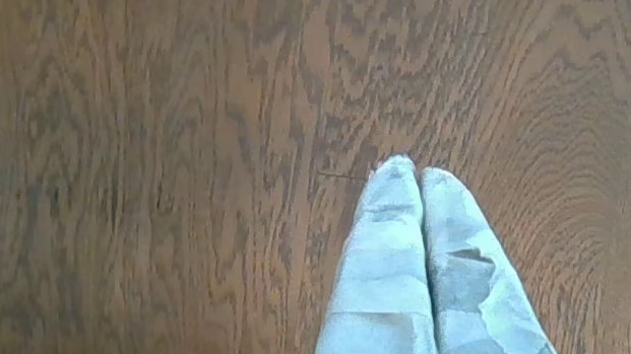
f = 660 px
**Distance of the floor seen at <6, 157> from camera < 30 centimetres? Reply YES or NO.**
NO.

